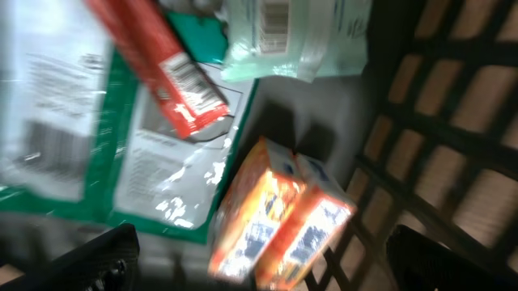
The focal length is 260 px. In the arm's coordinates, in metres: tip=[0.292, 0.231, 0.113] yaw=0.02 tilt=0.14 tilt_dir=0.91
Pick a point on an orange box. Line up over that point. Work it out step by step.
Orange box: at (267, 187)
Spot straight below the gripper: (251, 176)
Offset right in the image ≈ 0.008 m
Offset up in the image ≈ -0.002 m
Image right, in the arm's axes = (cos(yaw), sin(yaw)) = (cos(0.02), sin(0.02)) = (1.000, 0.020)
Image up, in the arm's axes = (-sin(yaw), cos(yaw)) = (-0.020, 1.000)
Move = offset right · image right + offset up · image up = 0.008 · (1.000, 0.020) + (-0.002) · (-0.020, 1.000) = (0.008, -0.002) m
Goal = tip + move = (0.292, 0.231) + (0.008, -0.002) = (0.300, 0.229) m
Length of the move = √(0.008² + (-0.002)²) = 0.008 m
Lined up before moving (within 0.02 m)? 0.008 < 0.02, so yes
